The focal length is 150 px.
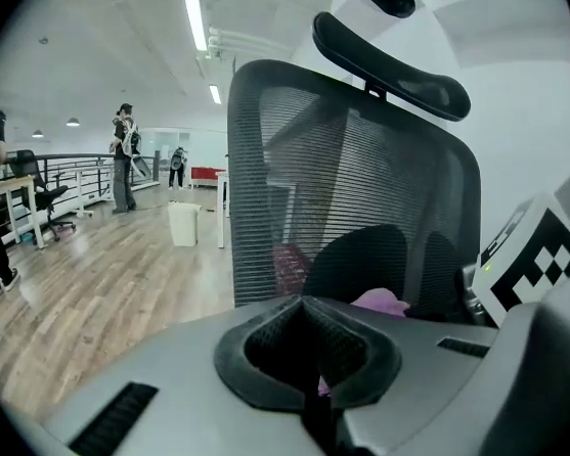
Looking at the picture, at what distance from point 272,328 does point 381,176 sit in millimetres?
206

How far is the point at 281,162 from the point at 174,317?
113.2cm

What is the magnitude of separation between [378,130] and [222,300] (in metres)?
1.228

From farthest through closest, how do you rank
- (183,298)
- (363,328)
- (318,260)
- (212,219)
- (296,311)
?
(212,219) > (183,298) > (318,260) > (296,311) > (363,328)

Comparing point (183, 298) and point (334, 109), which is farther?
point (183, 298)

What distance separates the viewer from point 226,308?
96.1 centimetres

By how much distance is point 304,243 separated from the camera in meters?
0.154

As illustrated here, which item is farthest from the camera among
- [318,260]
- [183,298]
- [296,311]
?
[183,298]

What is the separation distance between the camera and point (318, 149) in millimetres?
165

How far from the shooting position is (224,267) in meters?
1.414

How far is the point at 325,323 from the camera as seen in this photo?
3.16 inches

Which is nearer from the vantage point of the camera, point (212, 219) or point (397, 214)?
point (397, 214)

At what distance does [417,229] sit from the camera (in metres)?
0.169

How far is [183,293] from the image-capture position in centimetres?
99.9

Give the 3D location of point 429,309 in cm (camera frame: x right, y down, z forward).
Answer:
(21.6, 12.9, 16.1)

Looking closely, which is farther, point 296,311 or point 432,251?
point 432,251

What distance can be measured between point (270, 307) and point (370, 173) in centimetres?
18.7

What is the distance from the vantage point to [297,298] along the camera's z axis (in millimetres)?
101

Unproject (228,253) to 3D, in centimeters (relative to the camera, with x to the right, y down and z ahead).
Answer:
(-62.9, 28.1, 167.3)

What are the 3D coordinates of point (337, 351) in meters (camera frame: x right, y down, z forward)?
(0.028, 0.071, 0.072)

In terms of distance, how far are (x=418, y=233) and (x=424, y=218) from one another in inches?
1.11

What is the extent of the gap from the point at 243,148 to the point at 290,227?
98 mm

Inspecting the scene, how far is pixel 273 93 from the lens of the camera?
0.523 feet
